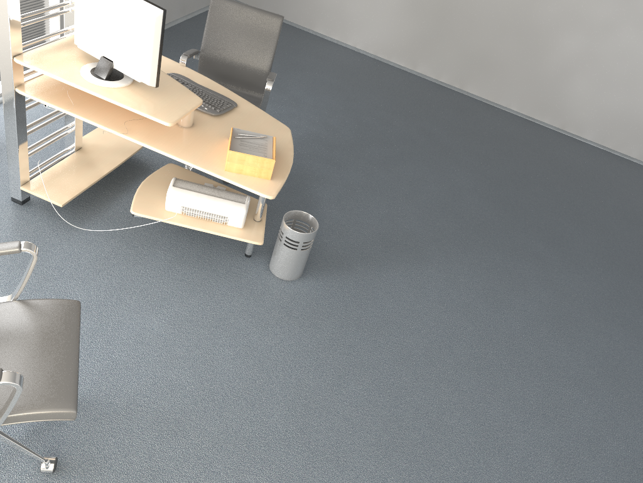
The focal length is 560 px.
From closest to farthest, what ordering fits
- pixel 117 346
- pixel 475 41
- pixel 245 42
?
pixel 117 346, pixel 245 42, pixel 475 41

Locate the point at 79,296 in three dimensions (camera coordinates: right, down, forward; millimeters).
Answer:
(-1214, 275, 2792)

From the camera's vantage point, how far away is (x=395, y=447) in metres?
2.63

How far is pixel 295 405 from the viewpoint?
2.65 meters

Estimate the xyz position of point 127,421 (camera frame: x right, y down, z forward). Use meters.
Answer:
(-0.82, 0.76, 2.36)

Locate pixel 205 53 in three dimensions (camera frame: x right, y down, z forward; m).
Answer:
(-0.77, -1.26, 3.72)

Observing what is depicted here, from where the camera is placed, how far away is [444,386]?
9.86ft

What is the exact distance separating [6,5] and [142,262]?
4.52 ft

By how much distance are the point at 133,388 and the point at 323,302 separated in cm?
118

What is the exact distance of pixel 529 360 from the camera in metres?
3.35

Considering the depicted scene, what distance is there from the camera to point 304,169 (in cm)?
431

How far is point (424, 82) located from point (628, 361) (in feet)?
13.2

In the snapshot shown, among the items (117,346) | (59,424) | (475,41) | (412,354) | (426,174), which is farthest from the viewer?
(475,41)

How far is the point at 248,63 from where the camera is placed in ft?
12.3

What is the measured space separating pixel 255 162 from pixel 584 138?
5.17 m

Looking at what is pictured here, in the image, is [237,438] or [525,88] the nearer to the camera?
[237,438]

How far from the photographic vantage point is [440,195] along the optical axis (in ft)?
15.1

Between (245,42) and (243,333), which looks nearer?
(243,333)

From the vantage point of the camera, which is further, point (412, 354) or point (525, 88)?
point (525, 88)

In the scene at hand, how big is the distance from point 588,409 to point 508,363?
0.49 meters

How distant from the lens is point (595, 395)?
328 cm

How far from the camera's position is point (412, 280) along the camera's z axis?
363 centimetres

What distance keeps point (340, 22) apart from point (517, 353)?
4708mm
